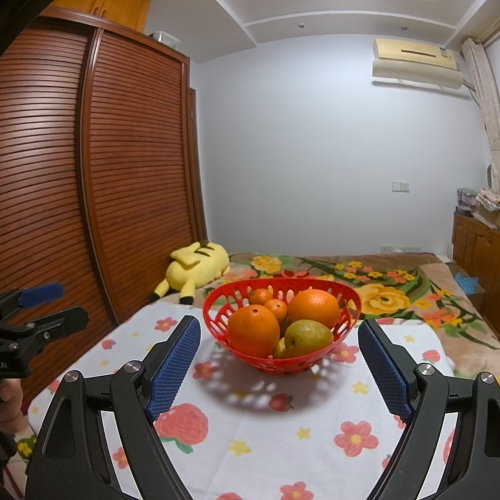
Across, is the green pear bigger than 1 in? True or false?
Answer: true
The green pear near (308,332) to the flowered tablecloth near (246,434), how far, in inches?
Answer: 6.2 in
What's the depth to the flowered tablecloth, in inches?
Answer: 9.2 in
